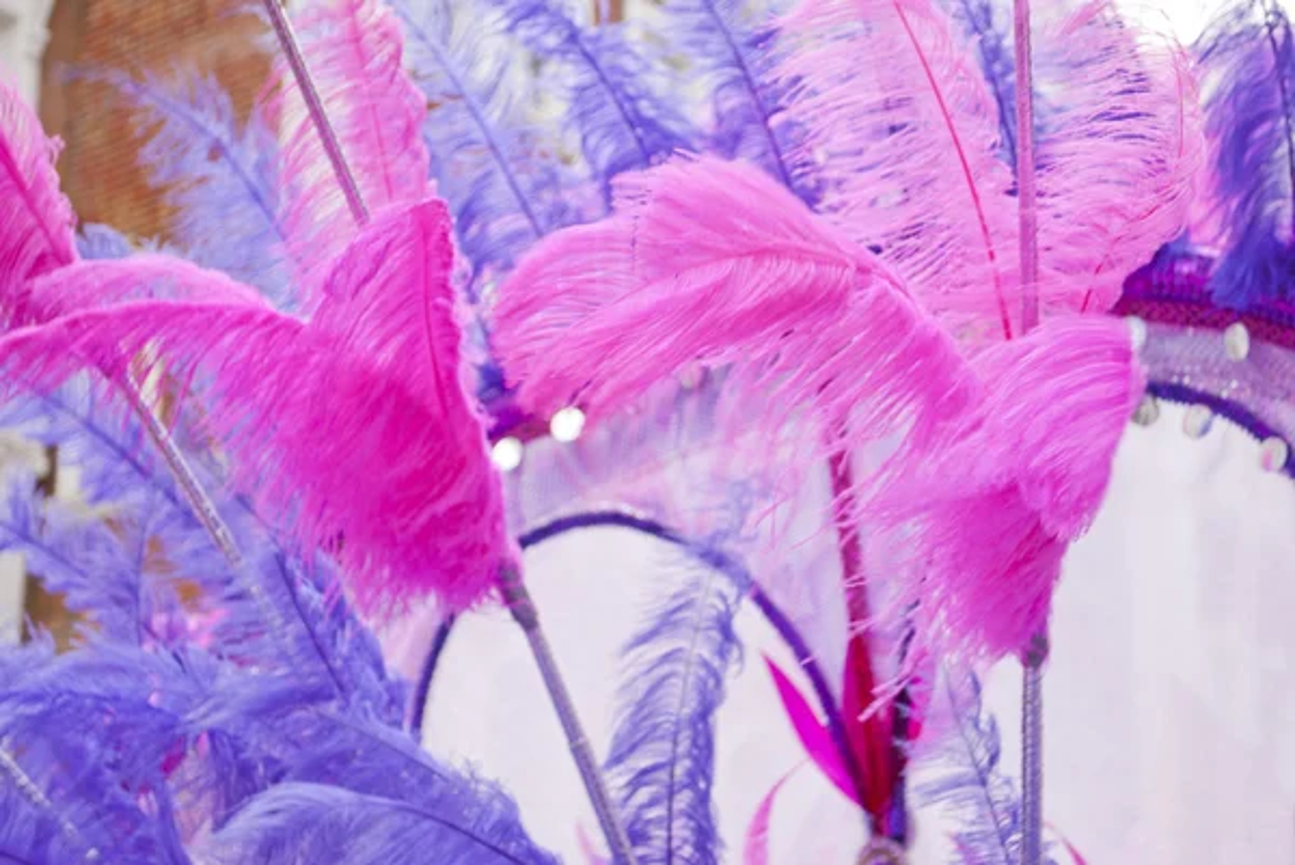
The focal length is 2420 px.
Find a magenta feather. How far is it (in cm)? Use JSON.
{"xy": [724, 309], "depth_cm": 154.6}
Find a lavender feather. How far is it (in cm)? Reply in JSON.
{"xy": [212, 175], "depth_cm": 224.9}
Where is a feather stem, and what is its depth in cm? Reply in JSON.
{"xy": [860, 658], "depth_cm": 206.9}
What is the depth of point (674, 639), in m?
2.009
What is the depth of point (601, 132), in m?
2.080
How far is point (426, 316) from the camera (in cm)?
171.8
